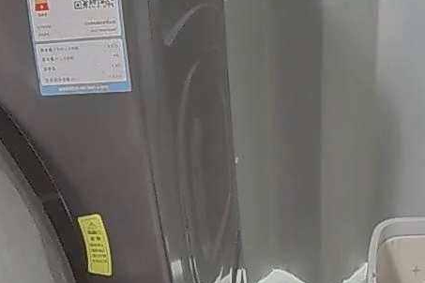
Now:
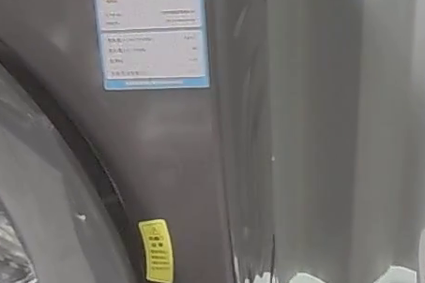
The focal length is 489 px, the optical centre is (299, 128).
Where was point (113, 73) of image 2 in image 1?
[47, 80]
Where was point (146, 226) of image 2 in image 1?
[85, 221]
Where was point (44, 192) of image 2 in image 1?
out of view
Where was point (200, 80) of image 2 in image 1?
[123, 84]
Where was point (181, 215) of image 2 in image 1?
[115, 211]
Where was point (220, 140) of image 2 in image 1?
[147, 140]
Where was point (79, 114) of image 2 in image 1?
[20, 119]
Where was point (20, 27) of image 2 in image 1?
out of view
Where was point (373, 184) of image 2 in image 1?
[341, 184]
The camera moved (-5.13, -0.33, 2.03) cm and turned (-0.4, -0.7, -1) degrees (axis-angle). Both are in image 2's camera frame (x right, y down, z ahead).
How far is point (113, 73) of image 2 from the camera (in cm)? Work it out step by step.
Match in image 1: (47, 80)
Lens distortion: too large to triangulate
Depth ≈ 29.4 cm
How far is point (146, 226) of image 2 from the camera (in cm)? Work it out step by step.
Match in image 1: (85, 221)
Lens distortion: too large to triangulate
Depth ≈ 33.2 cm
